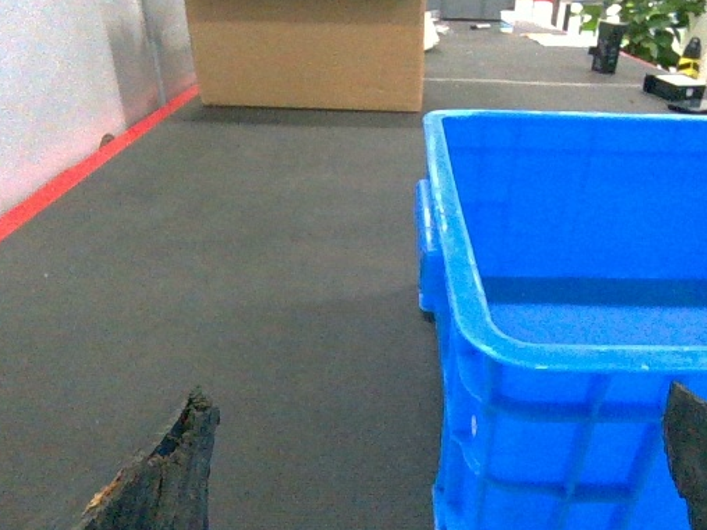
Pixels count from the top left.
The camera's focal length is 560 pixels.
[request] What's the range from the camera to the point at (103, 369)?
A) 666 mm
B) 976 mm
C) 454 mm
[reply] C
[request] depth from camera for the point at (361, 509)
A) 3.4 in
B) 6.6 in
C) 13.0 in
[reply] C
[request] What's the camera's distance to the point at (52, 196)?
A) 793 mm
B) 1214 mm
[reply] A
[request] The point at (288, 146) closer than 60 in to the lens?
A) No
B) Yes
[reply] B
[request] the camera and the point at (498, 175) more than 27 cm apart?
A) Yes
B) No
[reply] A
